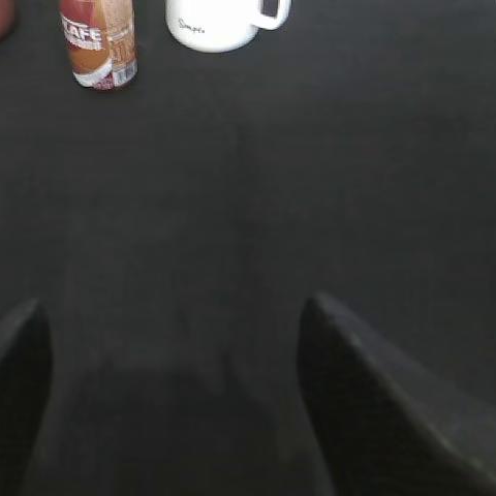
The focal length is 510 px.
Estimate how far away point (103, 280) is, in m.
0.275
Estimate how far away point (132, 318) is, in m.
0.260
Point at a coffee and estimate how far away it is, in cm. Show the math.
Location: (98, 43)
Edges: (68, 46), (134, 41)
Apparent span = sqrt((134 - 68)**2 + (46 - 41)**2) = 66 px
Real span ~ 4.4 cm
Distance from the camera = focal length * real span / apparent span = 510 * 4.4 / 66 = 34.0 cm
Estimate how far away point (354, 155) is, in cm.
32.8
